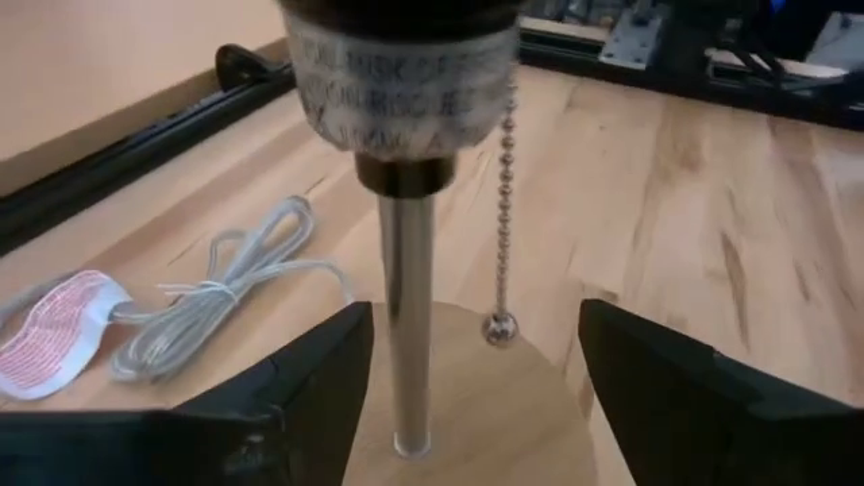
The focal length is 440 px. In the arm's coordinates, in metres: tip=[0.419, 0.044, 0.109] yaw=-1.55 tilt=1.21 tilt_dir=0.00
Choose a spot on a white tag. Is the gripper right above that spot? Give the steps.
White tag: pixel (49, 351)
Going straight down, the gripper lands: below the image
Offset right in the image: about -0.205 m
Offset up in the image: about 0.064 m
Image right, in the arm's axes = (cos(yaw), sin(yaw)) = (cos(-1.55), sin(-1.55)) = (0.021, -1.000)
Image up, in the arm's axes = (-sin(yaw), cos(yaw)) = (1.000, 0.021)
Move = offset right * image right + offset up * image up = -0.205 * (0.021, -1.000) + 0.064 * (1.000, 0.021) = (0.060, 0.206) m
Goal = tip + move = (0.419, 0.044) + (0.060, 0.206) = (0.479, 0.250) m
Distance to move = sqrt(0.060^2 + 0.206^2) = 0.215 m
Lined up (within 0.02 m)? 0.215 >= 0.02, so no
